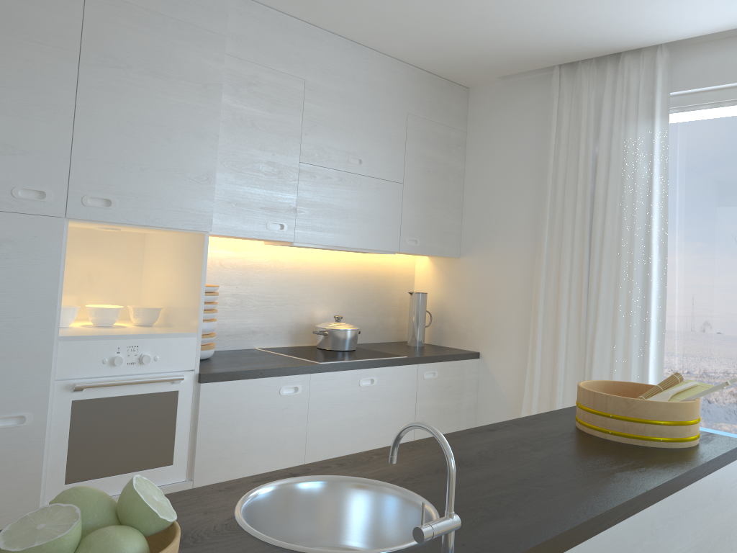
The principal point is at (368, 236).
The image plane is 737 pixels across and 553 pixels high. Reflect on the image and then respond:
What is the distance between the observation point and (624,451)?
1.85 metres

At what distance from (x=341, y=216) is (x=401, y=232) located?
0.49m

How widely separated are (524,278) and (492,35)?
1.45m

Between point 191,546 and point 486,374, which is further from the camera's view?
point 486,374

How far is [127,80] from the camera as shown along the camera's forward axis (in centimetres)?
245

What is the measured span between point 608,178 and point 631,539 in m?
2.38

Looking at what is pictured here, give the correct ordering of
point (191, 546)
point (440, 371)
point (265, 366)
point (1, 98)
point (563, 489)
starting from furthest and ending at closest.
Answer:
point (440, 371) → point (265, 366) → point (1, 98) → point (563, 489) → point (191, 546)

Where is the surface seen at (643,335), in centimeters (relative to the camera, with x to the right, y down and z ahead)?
(143, 51, 331)

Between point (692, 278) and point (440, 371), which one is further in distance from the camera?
point (440, 371)

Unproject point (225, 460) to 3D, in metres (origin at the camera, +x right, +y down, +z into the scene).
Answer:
(-0.62, 0.98, 2.77)

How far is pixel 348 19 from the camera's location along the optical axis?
3.27 metres

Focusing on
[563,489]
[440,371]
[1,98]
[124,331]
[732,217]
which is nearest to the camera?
[563,489]

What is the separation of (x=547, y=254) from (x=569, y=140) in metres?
0.68

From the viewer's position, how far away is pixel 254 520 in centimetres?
131

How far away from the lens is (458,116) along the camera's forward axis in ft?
13.9

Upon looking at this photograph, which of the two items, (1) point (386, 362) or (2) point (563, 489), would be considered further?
(1) point (386, 362)

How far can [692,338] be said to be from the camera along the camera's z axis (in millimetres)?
3281

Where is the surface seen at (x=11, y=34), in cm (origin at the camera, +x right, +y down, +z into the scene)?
(-122, -69, 217)

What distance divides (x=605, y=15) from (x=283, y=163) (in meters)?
1.71

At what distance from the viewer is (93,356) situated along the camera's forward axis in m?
2.39

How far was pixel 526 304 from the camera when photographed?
153 inches

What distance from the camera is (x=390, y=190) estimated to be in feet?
12.4

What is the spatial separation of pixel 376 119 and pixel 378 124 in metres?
0.03
